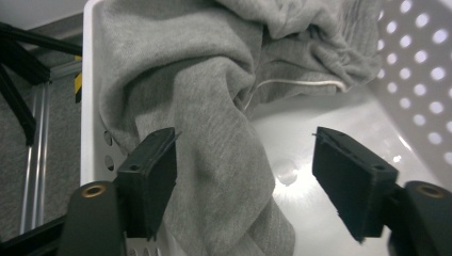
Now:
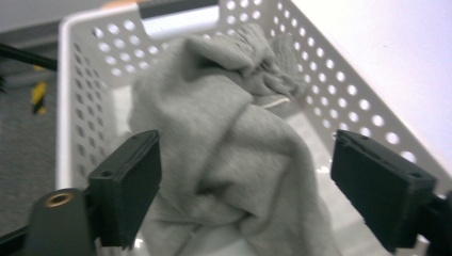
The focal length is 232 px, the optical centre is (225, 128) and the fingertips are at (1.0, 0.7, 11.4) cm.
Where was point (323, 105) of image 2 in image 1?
[417, 95]
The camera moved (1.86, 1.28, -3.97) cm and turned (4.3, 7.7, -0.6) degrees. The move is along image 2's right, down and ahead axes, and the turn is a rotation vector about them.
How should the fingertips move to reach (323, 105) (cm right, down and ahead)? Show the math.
Same point in image 1: (417, 95)
Lens distortion: small
Without the rotation = (417, 95) rotated by (-4.3, -7.7, 0.6) degrees = (369, 117)
Shift in x = 369 - 323 = 46 px
Pixels from centre = 369 - 225 = 144 px
Depth = (focal length * move right - pixels from centre * move ahead) / shift = (232 * 1.86 - 144 * (-3.97)) / 46 = (431.52 - (-571.68)) / 46 = 1003.2 / 46 = 21.8 cm
Right of the camera = (x - centre x) * depth / focal length = (323 - 225) * 21.8 / 232 = 9.2 cm
Down from the camera = (y - centre y) * depth / focal length = (105 - 128) * 21.8 / 232 = -2.2 cm
From the fingertips = (right, down, depth) - fingertips = (9.2, -2.2, 21.8) - (1.0, 0.7, 11.4) = (8.2, -2.9, 10.4) cm
Is that point where the fingertips would close? no
